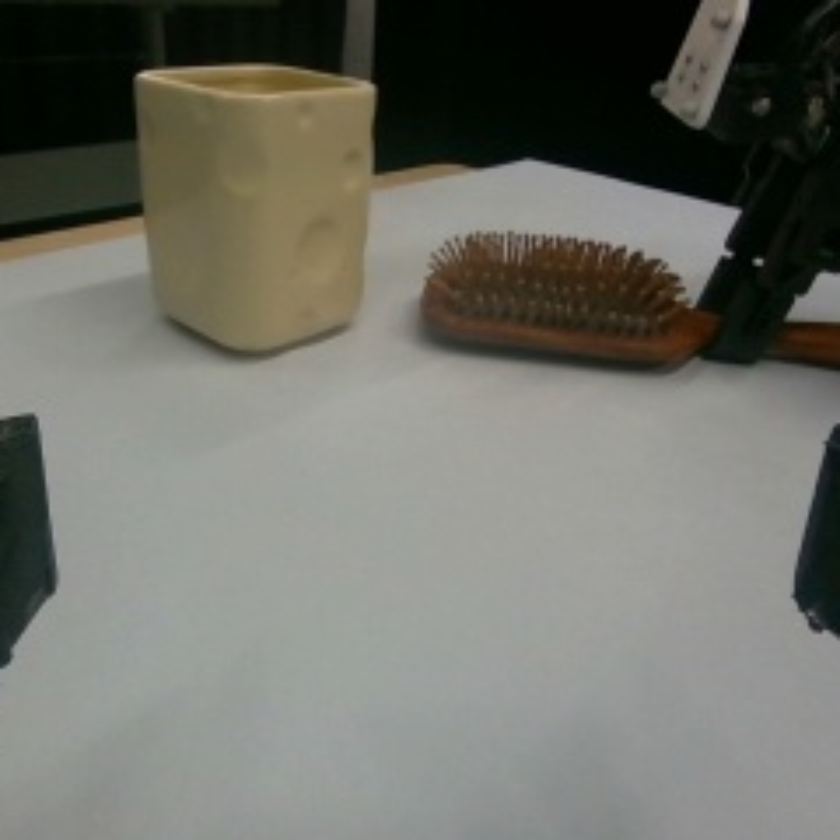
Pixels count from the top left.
Q1. Quick check: width of the cream square cup? Report lengths in millimetres. Number only.
A1. 99

Q2. Tell me how far into the scene the wooden hairbrush sits, measured from the camera. Report lengths in millimetres. Number only.
A2. 349

Q3. need distance the wooden hairbrush at pixel (540, 292) to the cream square cup at pixel (253, 131)
Report lengths in millimetres. Number only.
A3. 147

Q4. For this image, determine the depth of the cream square cup. Report lengths in millimetres. Number only.
A4. 288

